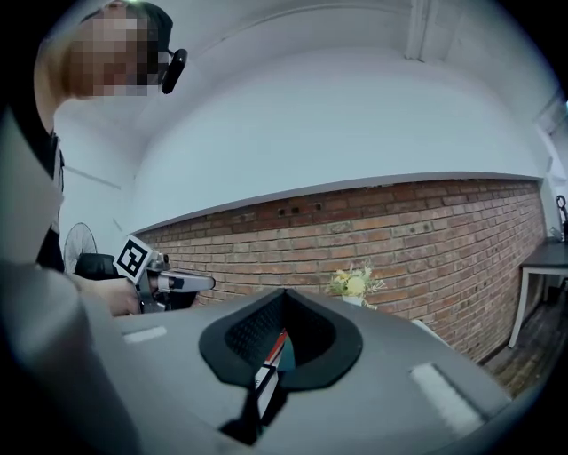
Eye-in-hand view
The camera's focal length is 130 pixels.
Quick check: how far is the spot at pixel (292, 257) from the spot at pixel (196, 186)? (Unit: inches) 29.6 in
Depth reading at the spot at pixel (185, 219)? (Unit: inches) 33.1 in
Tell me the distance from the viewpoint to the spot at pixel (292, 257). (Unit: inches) 25.8 in
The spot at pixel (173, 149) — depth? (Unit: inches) 39.7 in
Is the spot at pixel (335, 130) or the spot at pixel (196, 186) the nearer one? The spot at pixel (335, 130)
